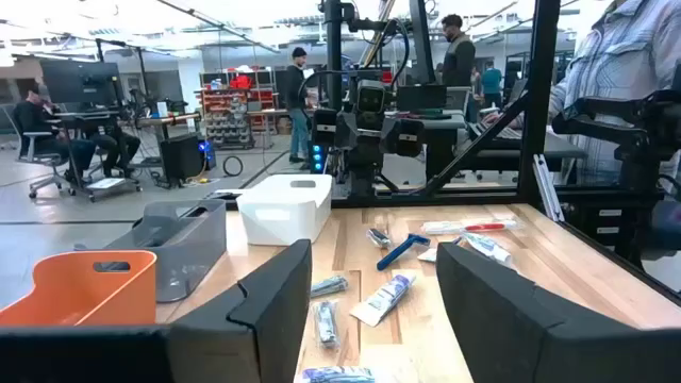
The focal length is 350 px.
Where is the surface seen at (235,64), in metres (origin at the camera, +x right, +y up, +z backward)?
(-1.267, 1.537, -4.033)

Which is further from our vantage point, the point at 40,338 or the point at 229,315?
the point at 229,315

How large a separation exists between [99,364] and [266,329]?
0.101 feet

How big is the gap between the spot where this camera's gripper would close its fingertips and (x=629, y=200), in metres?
0.70

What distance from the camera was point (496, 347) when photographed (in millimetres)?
73

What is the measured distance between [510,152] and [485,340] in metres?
0.74

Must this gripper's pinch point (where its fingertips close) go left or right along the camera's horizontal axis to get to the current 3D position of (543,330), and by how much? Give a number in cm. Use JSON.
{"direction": "right", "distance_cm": 2.4}

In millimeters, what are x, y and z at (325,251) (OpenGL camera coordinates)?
(-24, -73, -445)

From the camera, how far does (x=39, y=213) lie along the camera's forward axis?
2.77 m

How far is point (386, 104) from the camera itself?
1.774ft

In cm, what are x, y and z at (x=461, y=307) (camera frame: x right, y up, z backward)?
(3.0, -2.9, -8.8)

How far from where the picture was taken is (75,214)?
8.885ft

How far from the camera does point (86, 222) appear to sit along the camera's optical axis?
253.4cm

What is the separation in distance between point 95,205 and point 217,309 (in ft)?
11.42

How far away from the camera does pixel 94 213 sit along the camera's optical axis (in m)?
2.71

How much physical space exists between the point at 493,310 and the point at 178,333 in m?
0.06

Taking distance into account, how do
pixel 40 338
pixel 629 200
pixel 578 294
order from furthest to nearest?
1. pixel 629 200
2. pixel 578 294
3. pixel 40 338

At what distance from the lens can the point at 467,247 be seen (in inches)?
17.08

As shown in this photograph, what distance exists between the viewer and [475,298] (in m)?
0.08

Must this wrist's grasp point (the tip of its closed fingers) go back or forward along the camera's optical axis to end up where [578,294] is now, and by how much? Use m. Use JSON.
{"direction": "forward", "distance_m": 0.233}

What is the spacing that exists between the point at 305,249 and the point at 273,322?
33mm

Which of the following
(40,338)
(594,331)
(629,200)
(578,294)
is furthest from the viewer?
(629,200)

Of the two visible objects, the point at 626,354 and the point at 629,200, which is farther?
the point at 629,200

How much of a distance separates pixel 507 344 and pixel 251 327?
50 mm

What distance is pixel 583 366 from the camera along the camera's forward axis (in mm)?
50

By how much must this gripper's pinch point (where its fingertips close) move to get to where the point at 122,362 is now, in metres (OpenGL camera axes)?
(-0.033, 0.001, 0.074)

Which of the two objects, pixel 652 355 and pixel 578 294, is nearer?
pixel 652 355
